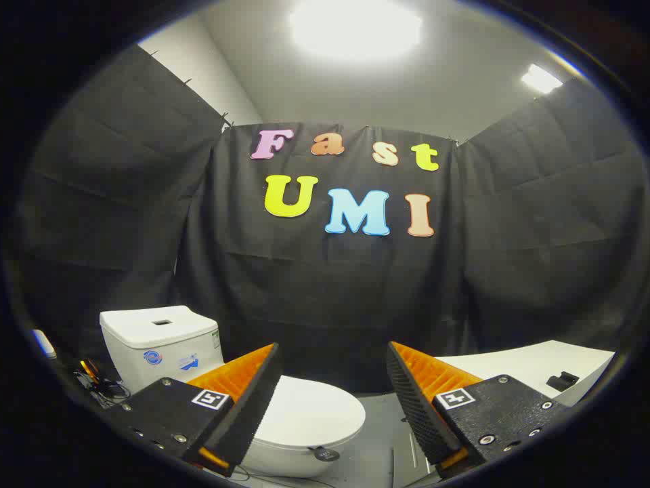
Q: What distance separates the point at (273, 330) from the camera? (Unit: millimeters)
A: 1136 millimeters
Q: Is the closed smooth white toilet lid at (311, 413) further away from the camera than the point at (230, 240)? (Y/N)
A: N
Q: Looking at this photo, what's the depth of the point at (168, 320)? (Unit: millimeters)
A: 562 millimeters
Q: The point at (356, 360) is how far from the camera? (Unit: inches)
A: 44.4 inches
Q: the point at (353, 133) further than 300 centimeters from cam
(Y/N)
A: N
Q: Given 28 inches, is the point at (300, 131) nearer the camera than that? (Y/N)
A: N
